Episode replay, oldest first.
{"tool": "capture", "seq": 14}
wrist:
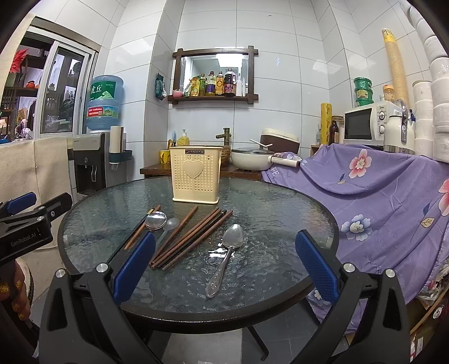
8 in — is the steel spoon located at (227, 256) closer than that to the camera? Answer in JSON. {"answer": false}
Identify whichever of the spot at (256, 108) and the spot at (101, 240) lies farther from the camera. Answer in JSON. {"answer": "spot at (256, 108)"}
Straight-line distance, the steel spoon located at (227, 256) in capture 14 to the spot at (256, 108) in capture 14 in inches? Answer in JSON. {"answer_in": 53.8}
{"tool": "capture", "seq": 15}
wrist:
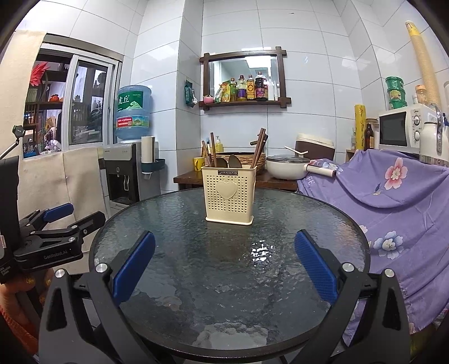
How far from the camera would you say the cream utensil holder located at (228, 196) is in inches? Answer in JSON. {"answer_in": 18.0}
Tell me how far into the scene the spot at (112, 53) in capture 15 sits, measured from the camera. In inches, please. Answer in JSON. {"answer_in": 34.9}
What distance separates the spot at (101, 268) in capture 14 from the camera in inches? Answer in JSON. {"answer_in": 2.4}
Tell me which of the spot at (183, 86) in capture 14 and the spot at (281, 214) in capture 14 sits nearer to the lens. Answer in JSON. {"answer": "spot at (281, 214) in capture 14"}
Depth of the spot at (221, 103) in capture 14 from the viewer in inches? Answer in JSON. {"answer_in": 54.5}
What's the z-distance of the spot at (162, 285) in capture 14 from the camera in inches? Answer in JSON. {"answer_in": 7.1}
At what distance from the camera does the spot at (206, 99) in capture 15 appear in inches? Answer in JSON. {"answer_in": 52.6}
